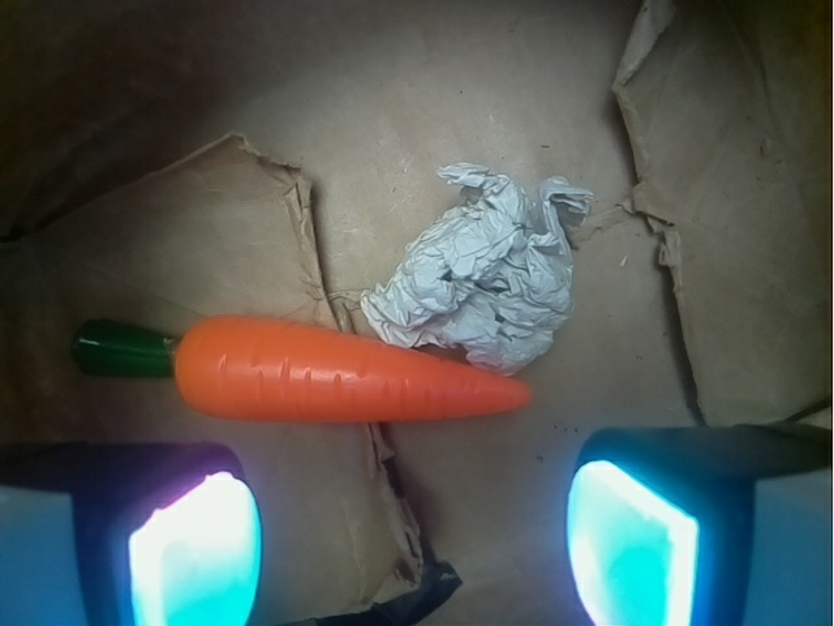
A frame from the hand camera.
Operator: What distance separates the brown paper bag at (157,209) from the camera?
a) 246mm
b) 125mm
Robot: b
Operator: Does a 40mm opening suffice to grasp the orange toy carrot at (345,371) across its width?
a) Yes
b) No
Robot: a
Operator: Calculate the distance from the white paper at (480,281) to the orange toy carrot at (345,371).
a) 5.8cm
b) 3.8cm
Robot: b
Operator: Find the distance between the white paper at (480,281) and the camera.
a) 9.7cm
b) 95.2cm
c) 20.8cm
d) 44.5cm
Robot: a
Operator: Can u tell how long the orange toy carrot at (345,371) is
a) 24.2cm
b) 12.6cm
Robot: b
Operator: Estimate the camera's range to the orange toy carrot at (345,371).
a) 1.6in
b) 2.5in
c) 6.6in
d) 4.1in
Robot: d
